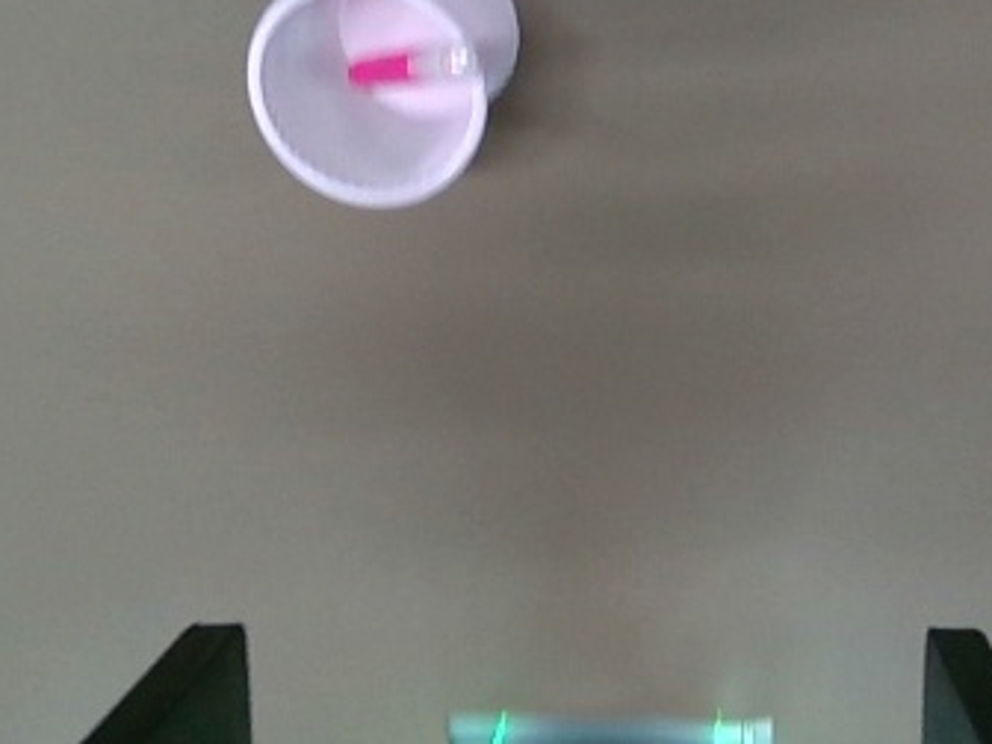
The axial distance from the jaws to the pink marker near [397, 72] is 14.3 inches.
The left/right displacement of the pink marker near [397, 72] relative to the tool tip is 4.4 inches to the left.
The up/down move of the end effector in its own frame that lines it up with the pink marker near [397, 72] is 3.8 inches up.
